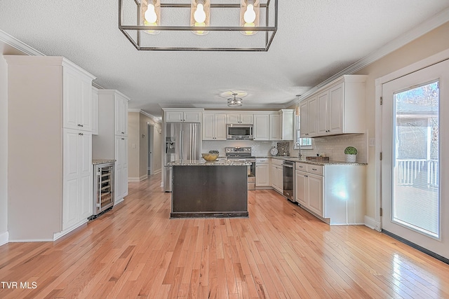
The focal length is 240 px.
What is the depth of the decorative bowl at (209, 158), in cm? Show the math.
Edges: (201, 156), (218, 156)
Actual size ≈ 27.4 cm
Size in pixels = 218 - 201 = 17 px
Depth = focal length × actual size / size in pixels = 240 × 27.4 / 17 = 386.8 cm
